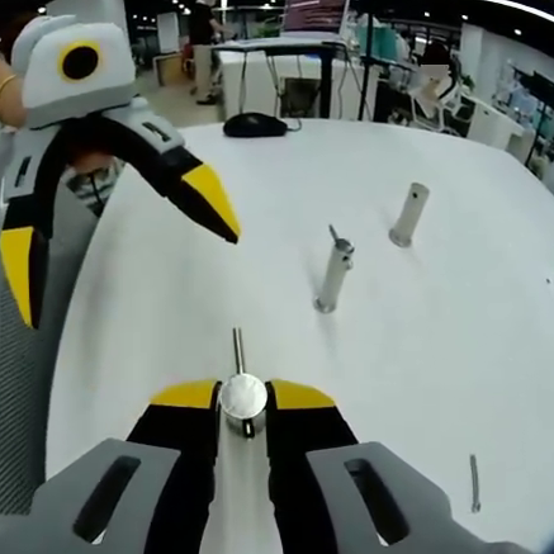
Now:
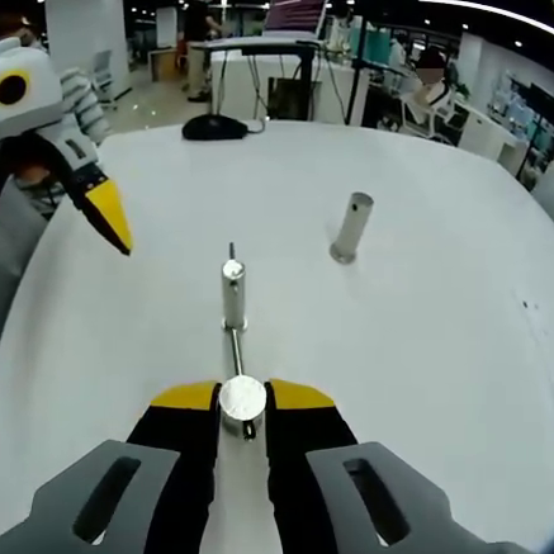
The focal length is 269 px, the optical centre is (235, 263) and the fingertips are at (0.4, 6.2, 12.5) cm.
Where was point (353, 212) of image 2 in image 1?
[412, 200]
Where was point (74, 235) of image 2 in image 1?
[126, 230]
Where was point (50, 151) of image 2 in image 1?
[121, 134]
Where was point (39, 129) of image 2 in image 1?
[106, 112]
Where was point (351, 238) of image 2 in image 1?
[410, 225]
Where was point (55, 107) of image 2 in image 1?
[127, 87]
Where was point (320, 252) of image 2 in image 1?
[381, 238]
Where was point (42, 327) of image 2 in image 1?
[99, 328]
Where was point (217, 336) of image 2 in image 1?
[308, 318]
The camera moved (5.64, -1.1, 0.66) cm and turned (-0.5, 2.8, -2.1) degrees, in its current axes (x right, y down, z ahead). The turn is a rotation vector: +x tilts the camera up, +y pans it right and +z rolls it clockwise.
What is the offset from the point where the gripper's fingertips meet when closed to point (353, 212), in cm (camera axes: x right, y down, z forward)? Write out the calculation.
Same point in image 1: (412, 200)
Lens distortion: too large to triangulate
Depth ≈ 19.5 cm
Right of the camera ≈ 9.3 cm
Down from the camera ≈ -4.0 cm
From the fingertips = (right, down, depth) - fingertips = (9.3, -4.0, 19.5) - (0.4, 6.2, 12.5) = (8.9, -10.2, 7.0) cm
Would closing now pinch that exact spot? no
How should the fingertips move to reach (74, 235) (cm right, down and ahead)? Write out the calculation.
Same point in image 1: (126, 230)
Lens distortion: too large to triangulate
Depth ≈ 25.6 cm
Right of the camera ≈ -17.7 cm
Down from the camera ≈ -3.1 cm
From the fingertips = (right, down, depth) - fingertips = (-17.7, -3.1, 25.6) - (0.4, 6.2, 12.5) = (-18.1, -9.3, 13.1) cm
Would closing now pinch that exact spot? no
